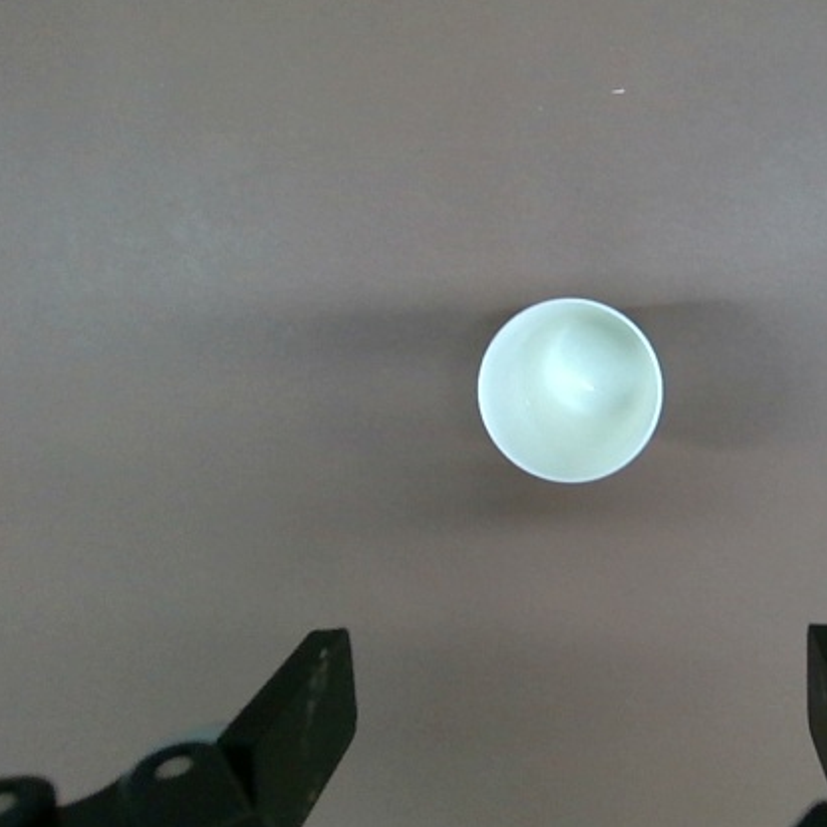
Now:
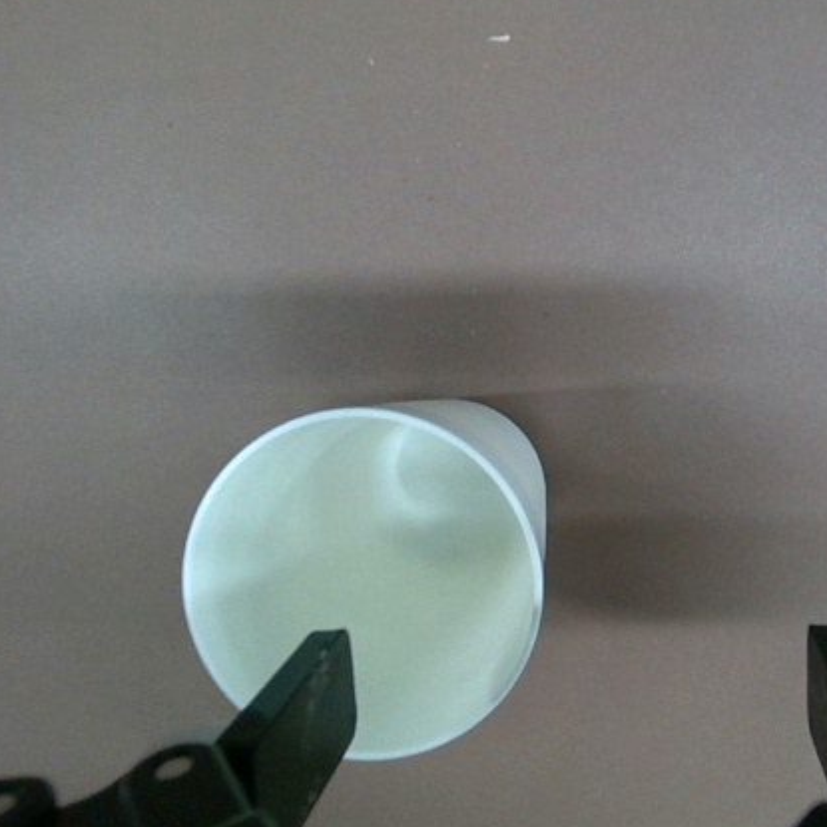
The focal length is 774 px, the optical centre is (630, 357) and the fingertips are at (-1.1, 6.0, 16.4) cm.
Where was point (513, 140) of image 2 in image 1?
[627, 153]
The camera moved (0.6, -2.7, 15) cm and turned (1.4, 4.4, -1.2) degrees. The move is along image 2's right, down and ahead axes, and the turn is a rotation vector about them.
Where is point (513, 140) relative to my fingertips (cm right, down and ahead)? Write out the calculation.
Same point in image 1: (627, 153)
Lens distortion: small
Without the rotation = (627, 153) rotated by (-1.4, -4.4, 1.2) degrees = (572, 172)
Disparity in x = 572 − 513 = 59 px
Pixels from centre = 572 − 630 = -58 px
Depth = (focal length × move right − pixels from centre × move ahead) ÷ disparity = (774 × 0.6 − (-58) × 15) ÷ 59 = (464.4 − (-870)) ÷ 59 = 1334.4 ÷ 59 = 22.6 cm
Right of the camera = (x − centre x) × depth ÷ focal length = (513 − 630) × 22.6 ÷ 774 = -3.4 cm
Down from the camera = (y − centre y) × depth ÷ focal length = (140 − 357) × 22.6 ÷ 774 = -6.3 cm
Offset = (right, down, depth) − fingertips = (-3.4, -6.3, 22.6) − (-1.1, 6.0, 16.4) = (-2.3, -12.3, 6.2) cm
Between the fingers? no
